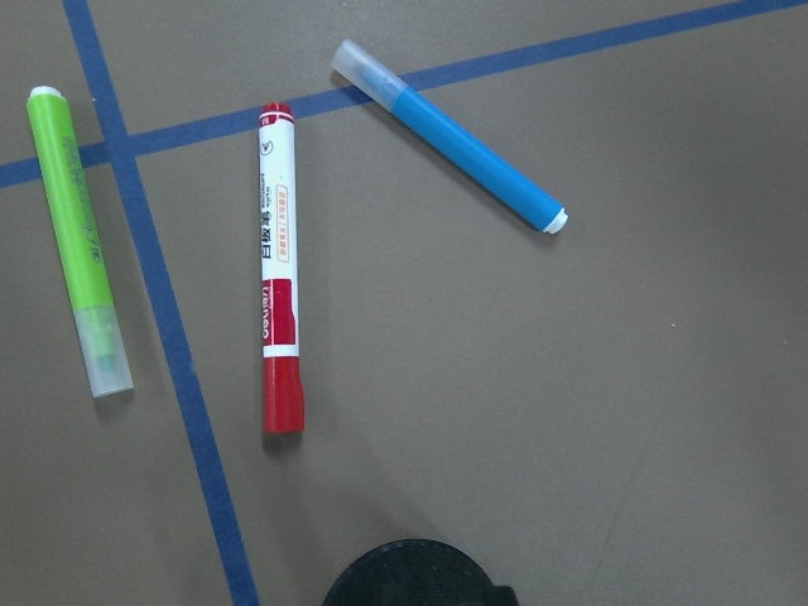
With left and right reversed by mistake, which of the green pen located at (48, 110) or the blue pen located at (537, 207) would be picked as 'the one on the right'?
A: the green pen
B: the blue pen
A
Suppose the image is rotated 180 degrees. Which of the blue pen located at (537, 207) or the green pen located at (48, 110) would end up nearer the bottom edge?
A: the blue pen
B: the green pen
B
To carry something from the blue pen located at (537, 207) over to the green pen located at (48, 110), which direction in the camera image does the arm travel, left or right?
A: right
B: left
B
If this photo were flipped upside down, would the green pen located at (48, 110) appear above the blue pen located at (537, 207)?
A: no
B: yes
A
